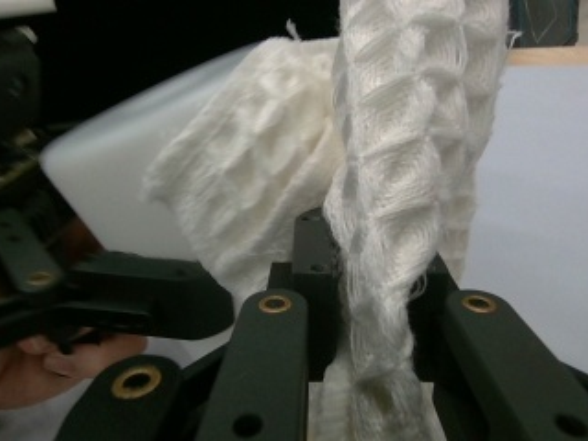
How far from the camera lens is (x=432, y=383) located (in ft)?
0.26

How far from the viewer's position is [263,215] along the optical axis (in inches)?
3.97

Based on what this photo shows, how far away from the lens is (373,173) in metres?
0.08

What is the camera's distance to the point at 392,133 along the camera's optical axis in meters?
0.08

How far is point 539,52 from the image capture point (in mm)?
409

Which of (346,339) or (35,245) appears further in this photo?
(35,245)

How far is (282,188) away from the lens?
0.325 feet

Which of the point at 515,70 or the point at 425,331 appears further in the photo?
the point at 515,70

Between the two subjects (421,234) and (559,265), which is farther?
(559,265)

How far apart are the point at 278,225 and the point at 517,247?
0.565 feet

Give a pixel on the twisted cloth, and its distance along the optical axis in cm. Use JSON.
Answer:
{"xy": [392, 184], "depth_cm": 7.6}

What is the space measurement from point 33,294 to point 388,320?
0.289ft

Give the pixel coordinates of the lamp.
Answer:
(107, 175)

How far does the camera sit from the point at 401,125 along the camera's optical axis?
0.250ft

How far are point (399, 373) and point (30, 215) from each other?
13.0 cm

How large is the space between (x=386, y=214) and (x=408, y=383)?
0.03m

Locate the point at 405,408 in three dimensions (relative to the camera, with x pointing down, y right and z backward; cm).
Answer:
(3.7, 2.2, -7.6)

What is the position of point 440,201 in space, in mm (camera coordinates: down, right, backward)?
(-4, 29, -78)

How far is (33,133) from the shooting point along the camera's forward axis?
16.0cm
